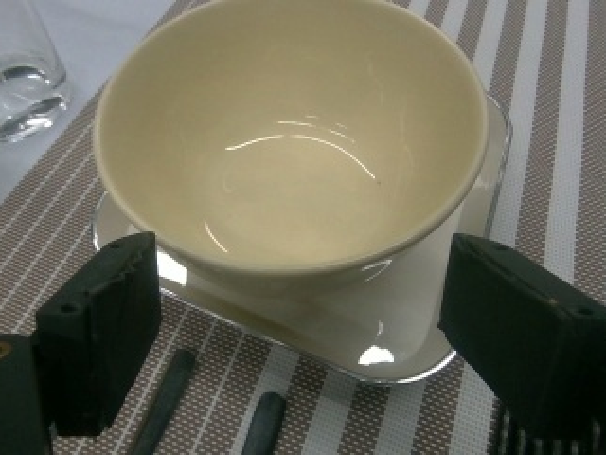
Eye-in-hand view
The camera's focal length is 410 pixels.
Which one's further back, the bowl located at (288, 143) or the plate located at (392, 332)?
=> bowl
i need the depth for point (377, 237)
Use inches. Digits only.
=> 6.8
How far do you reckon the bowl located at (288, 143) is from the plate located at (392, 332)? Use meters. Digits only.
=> 0.096
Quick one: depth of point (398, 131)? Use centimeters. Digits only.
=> 17.6
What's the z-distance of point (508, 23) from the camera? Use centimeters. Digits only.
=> 25.7
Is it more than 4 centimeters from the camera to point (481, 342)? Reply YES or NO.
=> YES.
